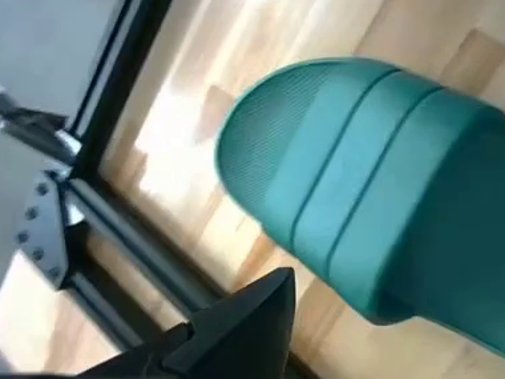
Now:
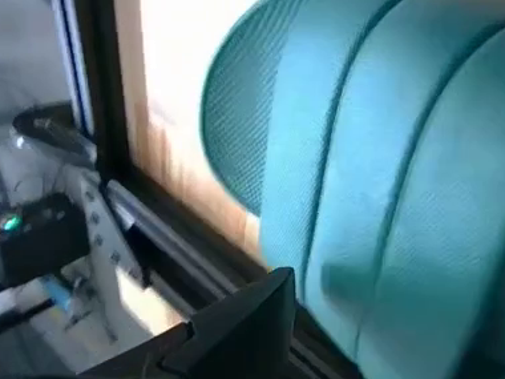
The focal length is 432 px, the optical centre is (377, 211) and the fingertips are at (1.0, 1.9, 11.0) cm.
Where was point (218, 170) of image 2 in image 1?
[223, 172]
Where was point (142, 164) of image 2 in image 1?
[109, 174]
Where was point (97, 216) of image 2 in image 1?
[38, 210]
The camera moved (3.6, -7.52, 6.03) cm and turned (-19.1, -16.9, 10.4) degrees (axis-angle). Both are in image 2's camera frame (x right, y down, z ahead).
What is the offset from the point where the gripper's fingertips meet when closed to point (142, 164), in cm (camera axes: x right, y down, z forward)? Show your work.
In image 1: (109, 174)
Lens distortion: small
With the camera's turn undone = (109, 174) rotated by (19.1, 16.9, -10.4) degrees = (236, 71)
Disparity in x = 236 - 142 = 94 px
Pixels from centre = 236 - 377 = -141 px
Depth = (focal length * move right - pixels from centre * move ahead) / disparity = (432 * 3.6 - (-141) * 6.03) / 94 = (1555.2 - (-850.23)) / 94 = 2405.43 / 94 = 25.6 cm
Right of the camera = (x - centre x) * depth / focal length = (142 - 377) * 25.6 / 432 = -13.9 cm
Down from the camera = (y - centre y) * depth / focal length = (164 - 211) * 25.6 / 432 = -2.8 cm
From the fingertips = (right, down, depth) - fingertips = (-13.9, -2.8, 25.6) - (1.0, 1.9, 11.0) = (-14.9, -4.7, 14.6) cm
If I closed now, would that point be between the fingertips? no
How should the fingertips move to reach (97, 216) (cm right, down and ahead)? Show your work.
In image 1: (38, 210)
Lens distortion: small
With the camera's turn undone = (38, 210) rotated by (19.1, 16.9, -10.4) degrees = (194, 117)
Disparity in y = 117 - 216 = -99 px
Pixels from centre = 117 - 211 = -94 px
Depth = (focal length * move down - pixels from centre * move ahead) / disparity = (432 * (-7.52) - (-94) * 6.03) / (-99) = (-3248.64 - (-566.82)) / (-99) = -2681.82 / (-99) = 27.1 cm
Right of the camera ~ -17.8 cm
Down from the camera ~ 0.3 cm
From the fingertips = (right, down, depth) - fingertips = (-17.8, 0.3, 27.1) - (1.0, 1.9, 11.0) = (-18.8, -1.6, 16.1) cm
If I closed now, would that point be between the fingertips? no
